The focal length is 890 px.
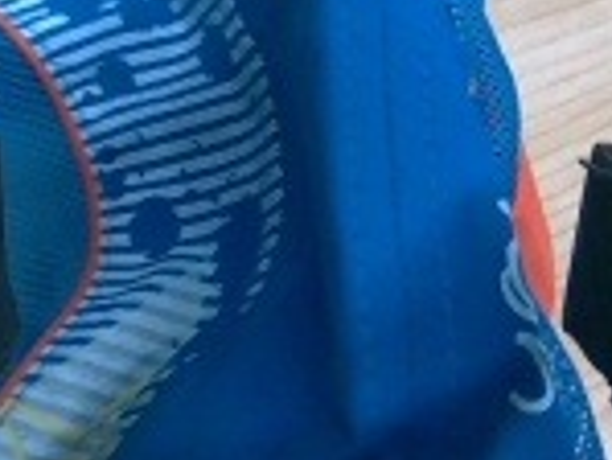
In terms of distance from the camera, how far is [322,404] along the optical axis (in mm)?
104

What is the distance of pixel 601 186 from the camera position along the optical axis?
0.098 meters

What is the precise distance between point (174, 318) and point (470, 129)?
0.203 ft

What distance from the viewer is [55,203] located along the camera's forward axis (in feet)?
0.535

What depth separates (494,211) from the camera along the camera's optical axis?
0.110 m

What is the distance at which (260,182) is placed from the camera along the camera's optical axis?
0.491 feet

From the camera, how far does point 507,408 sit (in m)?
0.105

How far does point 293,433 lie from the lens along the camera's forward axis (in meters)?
0.104

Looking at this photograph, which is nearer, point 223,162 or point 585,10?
point 223,162

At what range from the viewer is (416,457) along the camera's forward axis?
0.102m

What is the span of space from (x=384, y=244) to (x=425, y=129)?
0.015 meters

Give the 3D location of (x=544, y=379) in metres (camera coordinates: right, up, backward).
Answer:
(0.025, -0.016, -0.101)

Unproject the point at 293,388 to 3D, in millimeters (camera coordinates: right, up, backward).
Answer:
(-2, -19, -107)

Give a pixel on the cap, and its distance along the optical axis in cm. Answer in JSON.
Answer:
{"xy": [264, 190], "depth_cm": 14.8}

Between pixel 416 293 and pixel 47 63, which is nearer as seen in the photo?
pixel 416 293

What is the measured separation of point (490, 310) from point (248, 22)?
67mm

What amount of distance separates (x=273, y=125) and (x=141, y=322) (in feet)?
0.128

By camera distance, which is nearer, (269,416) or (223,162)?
(269,416)
